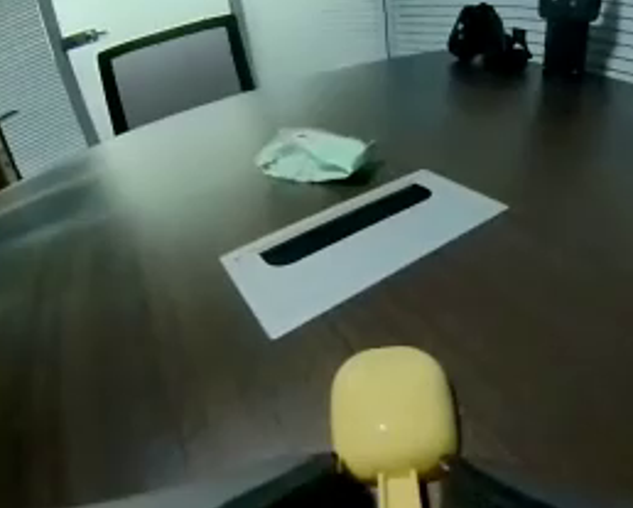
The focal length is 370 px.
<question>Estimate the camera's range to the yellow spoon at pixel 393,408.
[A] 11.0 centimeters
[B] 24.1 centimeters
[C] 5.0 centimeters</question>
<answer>A</answer>
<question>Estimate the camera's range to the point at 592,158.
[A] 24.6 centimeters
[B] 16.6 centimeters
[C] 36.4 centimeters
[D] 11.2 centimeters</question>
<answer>A</answer>
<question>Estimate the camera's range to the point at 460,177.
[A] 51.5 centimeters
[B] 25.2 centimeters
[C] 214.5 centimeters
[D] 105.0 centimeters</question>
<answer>B</answer>
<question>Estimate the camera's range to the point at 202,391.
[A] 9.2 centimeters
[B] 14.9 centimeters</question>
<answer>B</answer>
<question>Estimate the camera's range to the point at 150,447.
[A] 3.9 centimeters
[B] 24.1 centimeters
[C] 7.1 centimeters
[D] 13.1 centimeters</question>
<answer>D</answer>
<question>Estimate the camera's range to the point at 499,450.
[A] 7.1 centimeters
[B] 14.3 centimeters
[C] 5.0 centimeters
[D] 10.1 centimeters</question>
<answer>D</answer>
